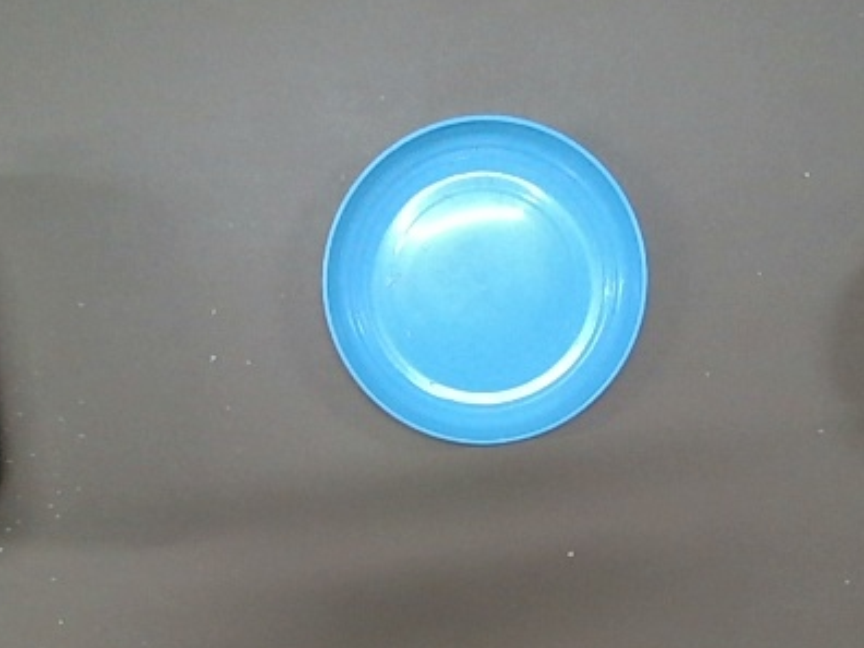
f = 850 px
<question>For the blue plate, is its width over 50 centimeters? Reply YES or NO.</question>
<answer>NO</answer>
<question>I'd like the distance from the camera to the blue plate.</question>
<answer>53.1 centimeters</answer>
